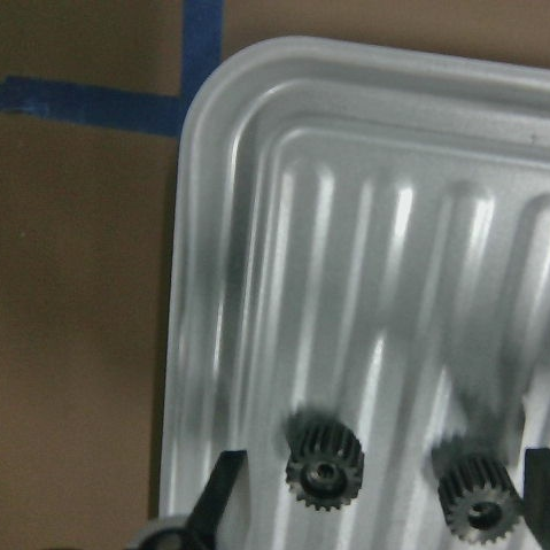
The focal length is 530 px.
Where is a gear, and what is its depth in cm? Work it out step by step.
Pixel: (324, 471)
Endpoints: (321, 507), (329, 421)
Size in pixels = sqrt((329 - 321)^2 + (507 - 421)^2) = 86 px
Physical size: about 2.3 cm
Distance = focal length * physical size / size in pixels = 530 * 2.3 / 86 = 14.2 cm
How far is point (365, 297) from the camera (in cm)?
14.3
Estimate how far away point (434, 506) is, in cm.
15.9
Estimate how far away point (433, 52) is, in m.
0.126
